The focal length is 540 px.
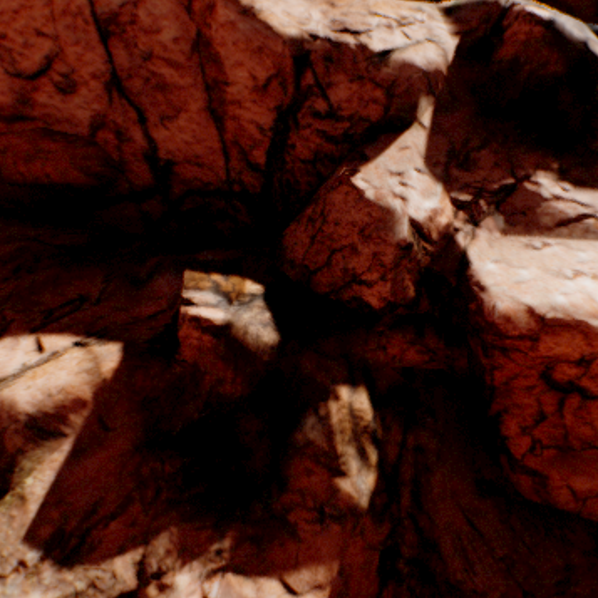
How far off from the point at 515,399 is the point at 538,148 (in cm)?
914

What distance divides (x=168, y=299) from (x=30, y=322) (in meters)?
3.70

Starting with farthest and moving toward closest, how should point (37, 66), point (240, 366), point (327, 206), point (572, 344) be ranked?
point (37, 66), point (327, 206), point (240, 366), point (572, 344)

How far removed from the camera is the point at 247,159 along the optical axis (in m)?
20.1

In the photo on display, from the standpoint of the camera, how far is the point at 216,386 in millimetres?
15030

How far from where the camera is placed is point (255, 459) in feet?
47.2

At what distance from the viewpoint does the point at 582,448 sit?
46.2 ft

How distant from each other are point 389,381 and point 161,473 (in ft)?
21.9

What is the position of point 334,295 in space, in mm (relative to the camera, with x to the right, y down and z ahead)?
(1147, -108, 16249)

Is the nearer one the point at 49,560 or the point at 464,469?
the point at 49,560

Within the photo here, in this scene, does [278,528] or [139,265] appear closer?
[278,528]

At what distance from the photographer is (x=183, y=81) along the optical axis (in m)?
19.8

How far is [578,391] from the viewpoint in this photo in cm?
1347

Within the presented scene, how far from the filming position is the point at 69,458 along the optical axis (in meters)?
14.7

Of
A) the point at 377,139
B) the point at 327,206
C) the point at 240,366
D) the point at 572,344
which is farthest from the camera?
the point at 377,139

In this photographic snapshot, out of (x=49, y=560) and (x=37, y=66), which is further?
(x=37, y=66)

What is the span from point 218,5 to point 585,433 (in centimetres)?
1746

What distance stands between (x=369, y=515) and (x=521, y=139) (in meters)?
13.6

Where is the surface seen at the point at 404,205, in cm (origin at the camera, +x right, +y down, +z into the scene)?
(316, -276, 1546)

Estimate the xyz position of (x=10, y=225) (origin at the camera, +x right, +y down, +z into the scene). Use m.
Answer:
(-9.72, -2.54, 19.77)

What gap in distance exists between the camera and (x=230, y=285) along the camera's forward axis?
630 inches

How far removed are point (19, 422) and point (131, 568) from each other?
4.52 metres

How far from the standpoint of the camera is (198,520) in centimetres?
1374
